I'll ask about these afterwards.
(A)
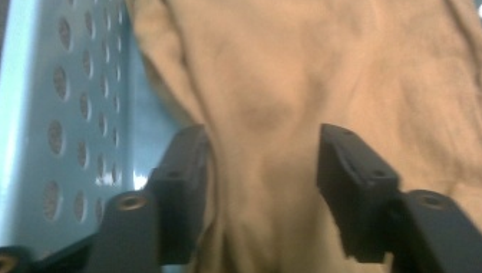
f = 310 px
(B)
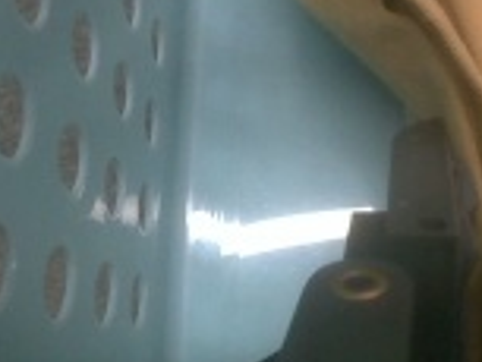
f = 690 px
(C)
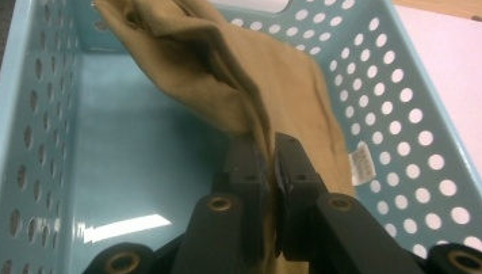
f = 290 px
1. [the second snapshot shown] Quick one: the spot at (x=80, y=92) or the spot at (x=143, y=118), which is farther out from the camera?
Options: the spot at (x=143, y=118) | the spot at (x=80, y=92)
the spot at (x=143, y=118)
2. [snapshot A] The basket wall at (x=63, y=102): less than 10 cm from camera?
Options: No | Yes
Yes
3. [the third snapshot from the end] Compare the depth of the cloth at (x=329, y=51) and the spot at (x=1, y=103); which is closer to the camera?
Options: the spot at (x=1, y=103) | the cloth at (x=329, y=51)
the spot at (x=1, y=103)
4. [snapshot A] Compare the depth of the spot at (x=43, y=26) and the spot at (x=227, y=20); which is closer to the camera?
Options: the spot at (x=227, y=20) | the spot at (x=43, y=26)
the spot at (x=43, y=26)
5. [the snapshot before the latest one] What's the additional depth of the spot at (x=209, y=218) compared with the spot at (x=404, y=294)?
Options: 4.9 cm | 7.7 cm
7.7 cm
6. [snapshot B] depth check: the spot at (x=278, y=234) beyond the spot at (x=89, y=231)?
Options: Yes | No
Yes
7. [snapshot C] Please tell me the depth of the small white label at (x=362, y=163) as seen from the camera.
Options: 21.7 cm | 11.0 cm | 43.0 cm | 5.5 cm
21.7 cm
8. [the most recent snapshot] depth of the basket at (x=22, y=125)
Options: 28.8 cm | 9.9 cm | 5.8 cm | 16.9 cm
9.9 cm
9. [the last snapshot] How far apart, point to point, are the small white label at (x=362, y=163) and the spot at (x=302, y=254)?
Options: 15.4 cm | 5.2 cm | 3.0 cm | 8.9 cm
15.4 cm
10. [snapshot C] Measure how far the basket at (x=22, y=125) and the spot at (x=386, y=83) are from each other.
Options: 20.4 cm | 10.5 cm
20.4 cm
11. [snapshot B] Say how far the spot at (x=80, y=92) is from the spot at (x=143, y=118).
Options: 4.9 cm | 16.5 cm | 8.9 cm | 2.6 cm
2.6 cm
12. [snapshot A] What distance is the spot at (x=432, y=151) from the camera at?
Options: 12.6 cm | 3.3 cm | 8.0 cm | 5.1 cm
12.6 cm
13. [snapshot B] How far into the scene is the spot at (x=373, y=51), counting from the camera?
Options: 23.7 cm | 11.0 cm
11.0 cm
